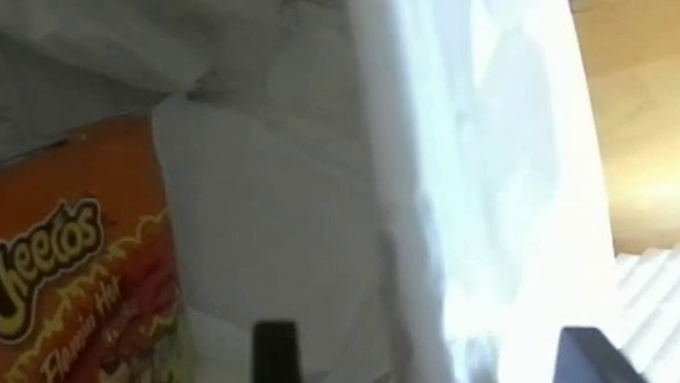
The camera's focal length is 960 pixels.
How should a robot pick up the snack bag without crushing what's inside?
It should pinch the bag gently by an edge or seam rather than squeezing the middle.
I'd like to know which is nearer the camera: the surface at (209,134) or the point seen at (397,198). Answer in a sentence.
Between the surface at (209,134) and the point seen at (397,198), the one closer to the camera is the point seen at (397,198).
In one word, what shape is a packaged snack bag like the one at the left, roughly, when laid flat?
Rectangular
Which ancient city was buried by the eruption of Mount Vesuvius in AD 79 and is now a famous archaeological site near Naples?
Pompeii was buried by the eruption of Mount Vesuvius.
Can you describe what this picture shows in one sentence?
A snack bag lies on crumpled white lining material beside a brightly lit white edge, with a wooden surface at the right and dark gripper tips along the bottom.
